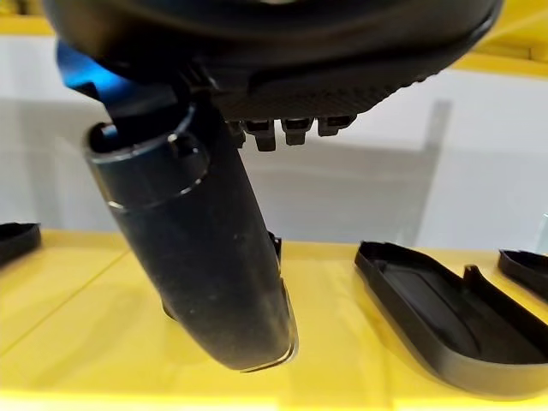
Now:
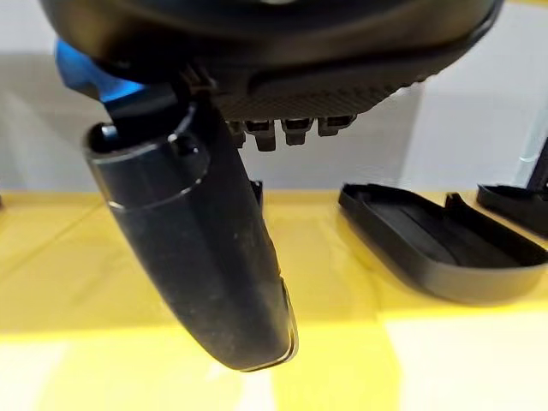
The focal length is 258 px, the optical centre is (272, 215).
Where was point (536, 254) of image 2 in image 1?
out of view
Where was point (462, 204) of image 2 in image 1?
[481, 279]
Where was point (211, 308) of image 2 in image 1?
on the gripper
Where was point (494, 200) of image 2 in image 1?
[516, 270]
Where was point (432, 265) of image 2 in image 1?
[445, 351]
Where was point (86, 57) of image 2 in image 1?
on the gripper
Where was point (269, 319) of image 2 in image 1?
on the gripper
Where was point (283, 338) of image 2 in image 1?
on the gripper
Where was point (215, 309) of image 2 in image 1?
on the gripper
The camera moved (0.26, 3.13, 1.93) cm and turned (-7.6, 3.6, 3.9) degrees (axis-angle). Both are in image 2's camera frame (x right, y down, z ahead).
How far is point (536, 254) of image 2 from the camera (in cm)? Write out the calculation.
Same point in image 1: out of view, so can't triangulate
Estimated depth ≈ 25.0 cm
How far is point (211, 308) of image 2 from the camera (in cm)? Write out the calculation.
Same point in image 1: it moves with the camera, so can't triangulate
Estimated depth ≈ 7.2 cm
